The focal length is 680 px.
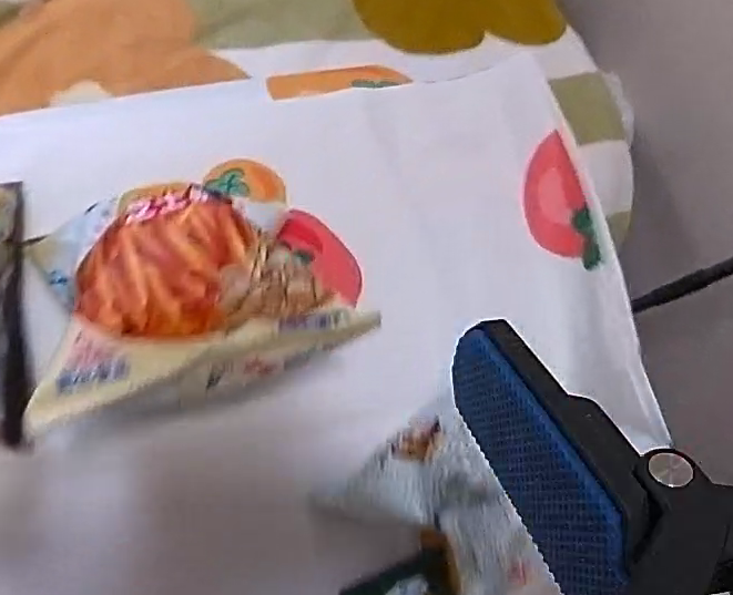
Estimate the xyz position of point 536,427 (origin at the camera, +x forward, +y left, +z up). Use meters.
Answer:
(0.097, -0.025, -0.019)

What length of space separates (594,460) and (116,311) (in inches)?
6.07

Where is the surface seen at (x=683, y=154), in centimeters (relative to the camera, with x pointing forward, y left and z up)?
(78.8, -40.9, 15.0)

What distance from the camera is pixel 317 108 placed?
344mm

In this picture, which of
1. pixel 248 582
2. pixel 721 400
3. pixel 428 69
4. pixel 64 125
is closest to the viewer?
pixel 248 582

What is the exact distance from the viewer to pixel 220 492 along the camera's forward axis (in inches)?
10.68

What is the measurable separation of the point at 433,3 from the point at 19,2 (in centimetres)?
39.6

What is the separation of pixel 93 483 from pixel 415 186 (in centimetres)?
21.0

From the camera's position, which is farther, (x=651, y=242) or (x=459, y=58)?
(x=651, y=242)

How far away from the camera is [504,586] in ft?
0.76

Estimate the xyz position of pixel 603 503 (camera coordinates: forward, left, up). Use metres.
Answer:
(0.081, -0.031, -0.027)

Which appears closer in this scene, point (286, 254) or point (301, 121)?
point (286, 254)

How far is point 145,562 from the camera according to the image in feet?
0.82

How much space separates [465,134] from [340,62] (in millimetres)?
252

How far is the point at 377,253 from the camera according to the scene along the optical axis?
0.33 m

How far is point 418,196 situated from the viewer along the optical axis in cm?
34.9

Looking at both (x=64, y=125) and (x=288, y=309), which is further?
(x=64, y=125)

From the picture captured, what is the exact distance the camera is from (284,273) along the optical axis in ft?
0.73

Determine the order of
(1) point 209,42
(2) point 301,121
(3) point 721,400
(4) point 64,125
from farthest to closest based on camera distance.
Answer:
(3) point 721,400
(1) point 209,42
(2) point 301,121
(4) point 64,125

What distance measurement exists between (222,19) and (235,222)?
0.41m

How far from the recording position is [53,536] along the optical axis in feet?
0.78

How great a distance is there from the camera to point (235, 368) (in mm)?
219

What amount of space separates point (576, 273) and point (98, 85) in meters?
0.39
